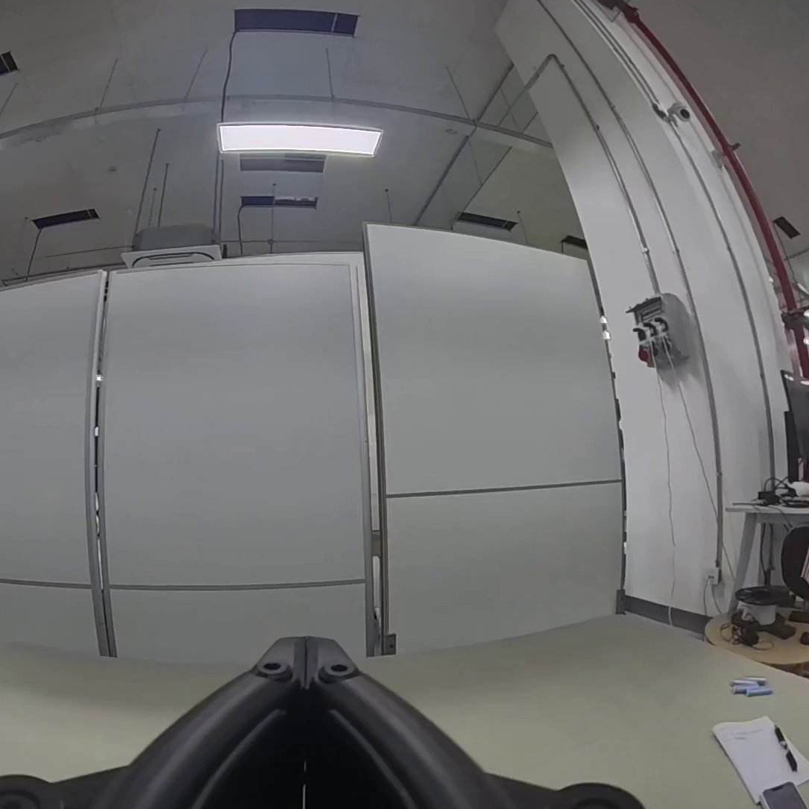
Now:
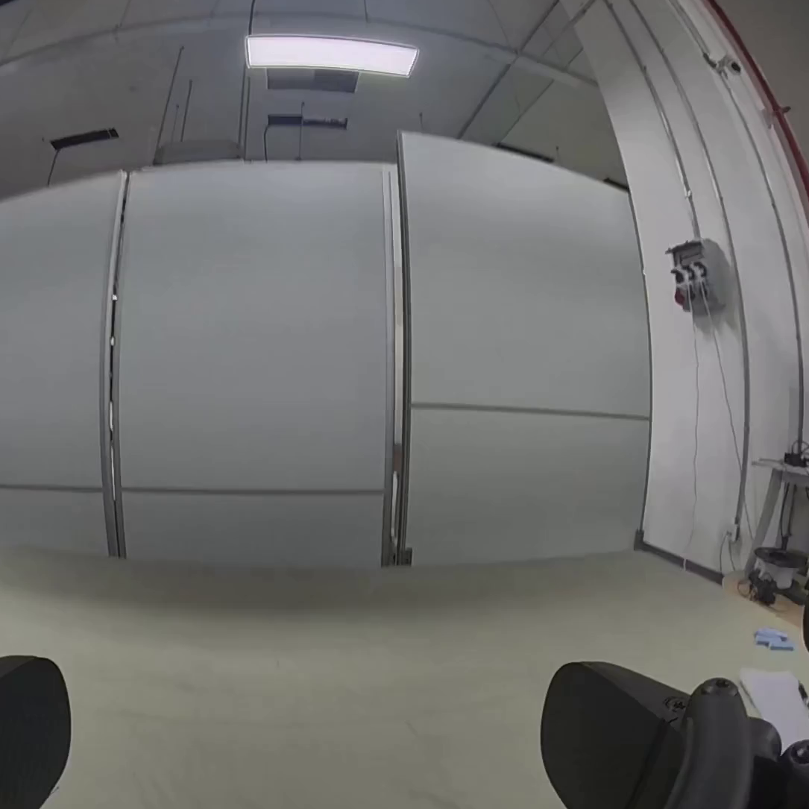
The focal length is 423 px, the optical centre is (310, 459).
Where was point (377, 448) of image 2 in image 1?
[356, 538]
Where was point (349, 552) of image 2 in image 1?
[335, 639]
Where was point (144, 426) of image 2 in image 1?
[129, 523]
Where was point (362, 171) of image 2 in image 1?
[331, 264]
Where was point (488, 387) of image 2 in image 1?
[461, 470]
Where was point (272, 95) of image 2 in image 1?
[245, 176]
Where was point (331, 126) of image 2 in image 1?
[301, 205]
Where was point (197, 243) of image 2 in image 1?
[176, 343]
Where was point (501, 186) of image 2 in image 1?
[464, 270]
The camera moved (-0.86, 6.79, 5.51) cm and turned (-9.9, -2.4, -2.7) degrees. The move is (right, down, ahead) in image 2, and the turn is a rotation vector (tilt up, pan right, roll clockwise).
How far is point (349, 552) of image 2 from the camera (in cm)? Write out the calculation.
In image 1: (335, 639)
Lens distortion: too large to triangulate
Estimated depth ≈ 147.6 cm
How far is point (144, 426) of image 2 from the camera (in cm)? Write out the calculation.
In image 1: (129, 523)
Lens distortion: too large to triangulate
Estimated depth ≈ 140.2 cm
